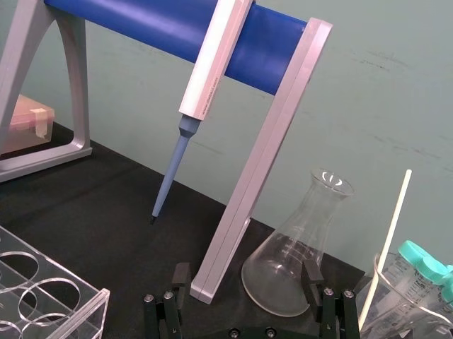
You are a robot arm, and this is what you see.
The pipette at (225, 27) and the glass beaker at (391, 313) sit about 11in from each other.
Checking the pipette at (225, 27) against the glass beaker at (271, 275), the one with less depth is the pipette.
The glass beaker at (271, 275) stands 6in high.
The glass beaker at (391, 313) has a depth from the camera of 10in.
